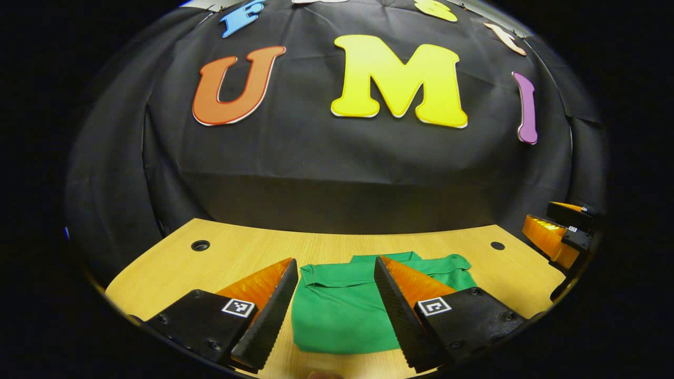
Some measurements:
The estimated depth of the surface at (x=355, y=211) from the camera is 41.7 centimetres.
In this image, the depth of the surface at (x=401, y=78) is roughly 30.6 centimetres.
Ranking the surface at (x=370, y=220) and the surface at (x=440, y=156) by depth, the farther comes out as the surface at (x=370, y=220).
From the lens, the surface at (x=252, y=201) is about 39.9 centimetres away.
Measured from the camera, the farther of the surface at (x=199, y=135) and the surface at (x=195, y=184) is the surface at (x=195, y=184).
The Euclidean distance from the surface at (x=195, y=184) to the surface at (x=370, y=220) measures 52.1 centimetres.
